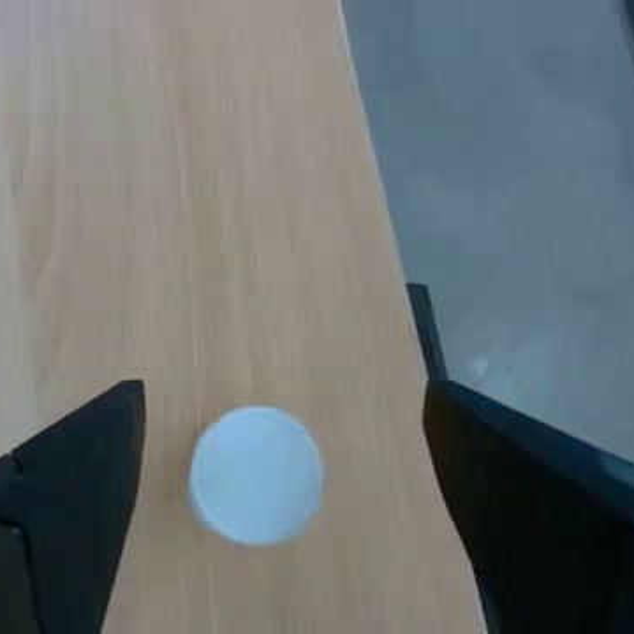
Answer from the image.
please estimate depth for the white cap
Report lengths in inches. Leave out the unit. -> 4.5
lateral delta fingertips to the white cap
Report lengths in inches. Leave out the unit. Positive means left. -> 0.3
